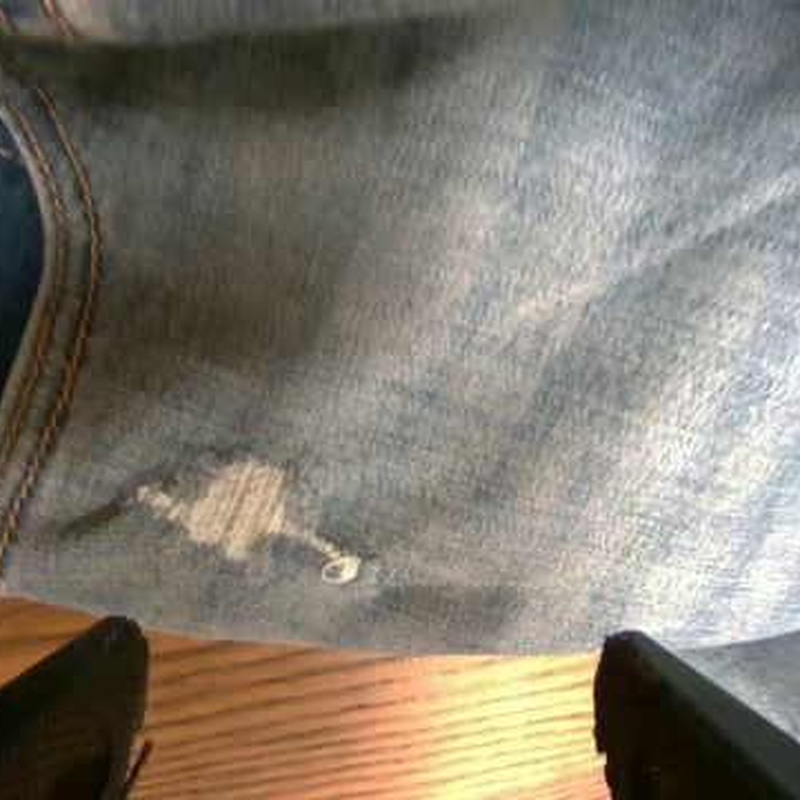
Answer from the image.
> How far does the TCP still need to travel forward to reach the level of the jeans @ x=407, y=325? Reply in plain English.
7cm ahead.
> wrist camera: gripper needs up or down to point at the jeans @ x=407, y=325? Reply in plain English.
In the picture, up.
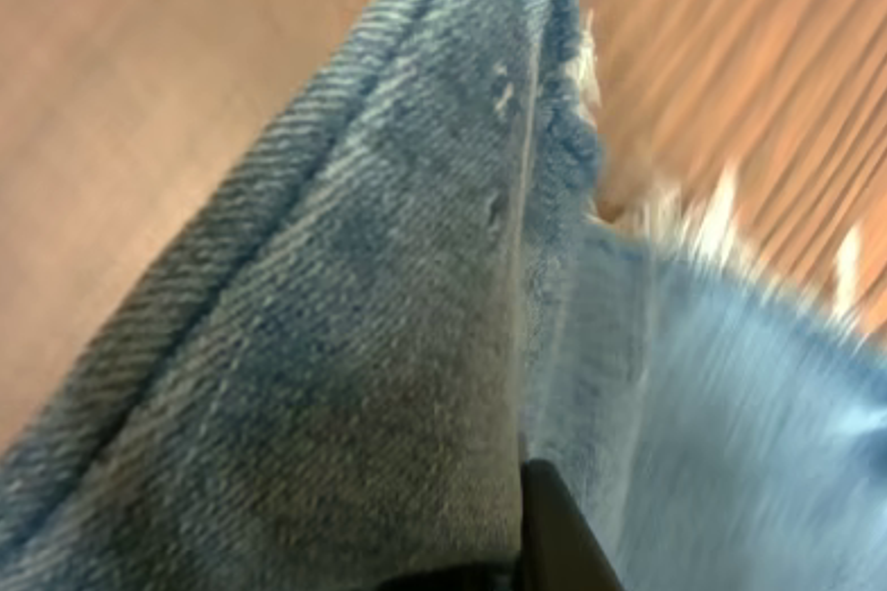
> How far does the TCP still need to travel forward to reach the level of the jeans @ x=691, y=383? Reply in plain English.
10cm ahead.
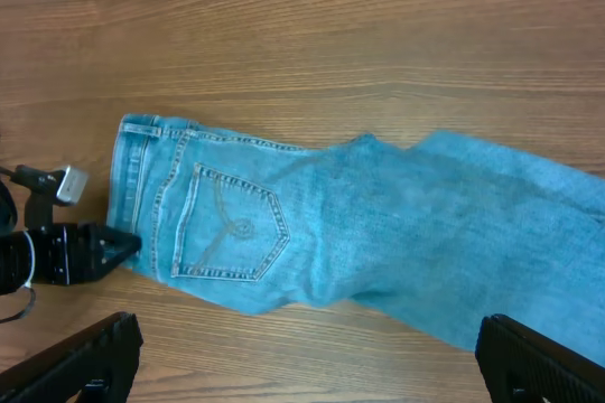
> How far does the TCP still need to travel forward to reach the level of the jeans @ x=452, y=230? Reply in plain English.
29cm ahead.
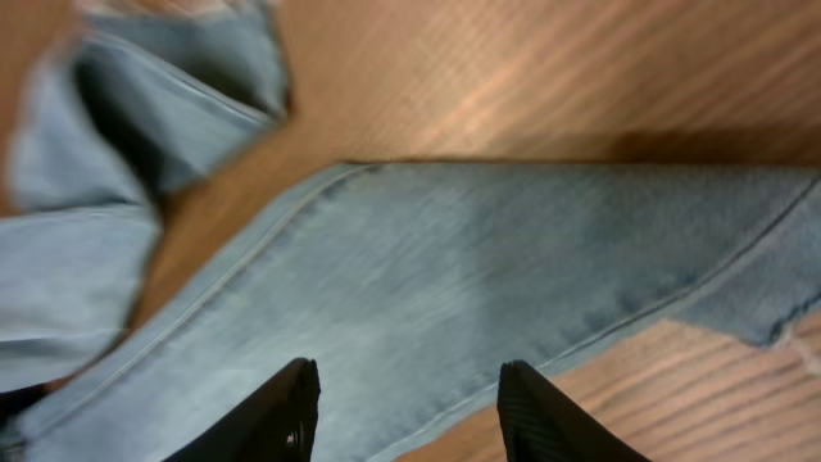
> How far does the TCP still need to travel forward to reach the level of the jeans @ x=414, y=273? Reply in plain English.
13cm ahead.
